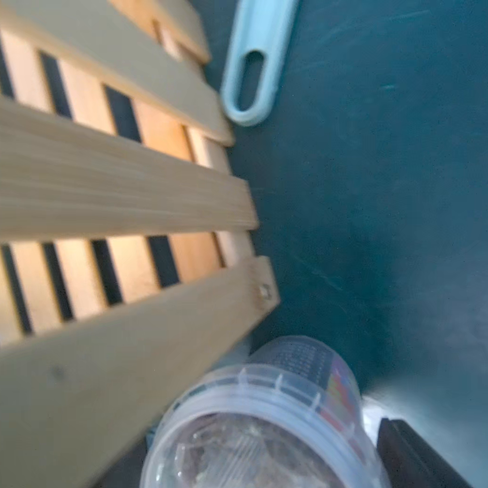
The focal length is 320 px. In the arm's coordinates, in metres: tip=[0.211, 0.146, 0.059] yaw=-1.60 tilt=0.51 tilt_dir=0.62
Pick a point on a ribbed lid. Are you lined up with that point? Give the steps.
Ribbed lid: pixel (260, 463)
Going straight down, the gripper lands at: (259, 444)
Error right in the picture ≈ 0.005 m
Error up in the picture ≈ 0.003 m
Picture right, in the arm's axes = (cos(yaw), sin(yaw)) = (cos(-1.60), sin(-1.60)) = (-0.029, -1.000)
Picture up, in the arm's axes = (-sin(yaw), cos(yaw)) = (1.000, -0.029)
Move = error right · picture right + error up · picture up = 0.005 · (-0.029, -1.000) + 0.003 · (1.000, -0.029) = (0.003, -0.005) m
Target = tip + move = (0.211, 0.146) + (0.003, -0.005) = (0.214, 0.141) m
Length of the move = √(0.003² + (-0.005)²) = 0.006 m
Lined up (within 0.02 m)? 0.006 < 0.02, so yes
